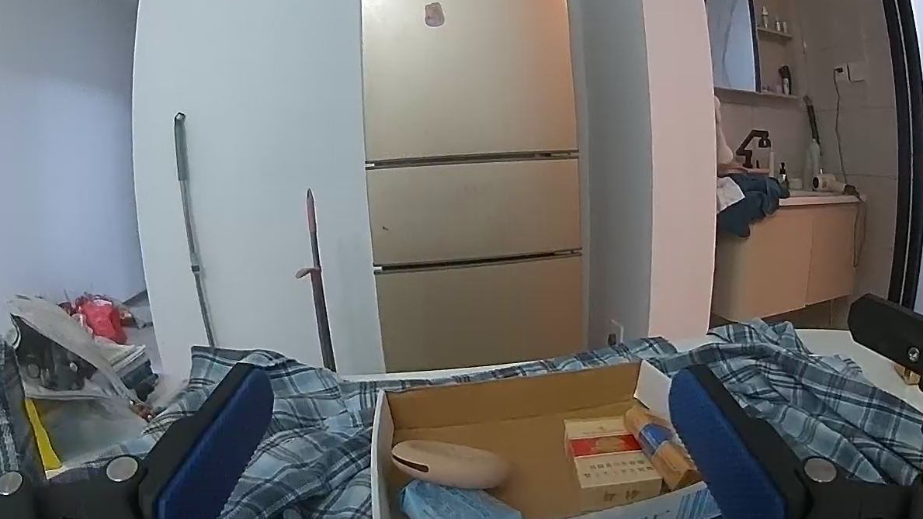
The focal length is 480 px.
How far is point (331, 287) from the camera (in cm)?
161.1
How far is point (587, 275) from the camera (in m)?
1.798
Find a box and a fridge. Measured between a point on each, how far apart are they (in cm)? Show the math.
Box: pixel (513, 416), depth ≈ 39.4 cm
Fridge: pixel (466, 49), depth ≈ 108.5 cm
Gap in the image plane ≈ 59.4 cm
Depth gap = 108.5 - 39.4 = 69.1 cm
Distance = √(gap in the image plane² + depth gap²) = √(59.4² + 69.1²) = 91.1 cm
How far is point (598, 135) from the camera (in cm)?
161.9
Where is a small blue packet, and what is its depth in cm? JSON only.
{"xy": [435, 507], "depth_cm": 25.2}
